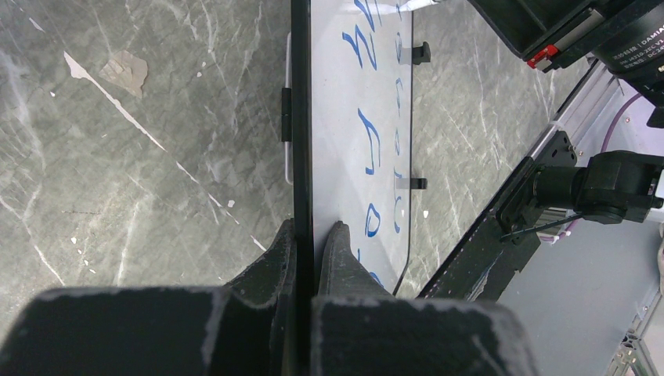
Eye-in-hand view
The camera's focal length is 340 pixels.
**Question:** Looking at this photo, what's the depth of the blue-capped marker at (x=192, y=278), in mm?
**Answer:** The camera can't see the blue-capped marker from here.

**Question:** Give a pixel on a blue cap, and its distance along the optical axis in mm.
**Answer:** I'd need a view that shows the blue cap, and this one doesn't.

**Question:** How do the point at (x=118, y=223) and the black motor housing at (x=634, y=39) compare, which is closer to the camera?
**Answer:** Going with the black motor housing at (x=634, y=39).

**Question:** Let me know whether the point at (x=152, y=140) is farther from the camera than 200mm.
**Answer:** yes

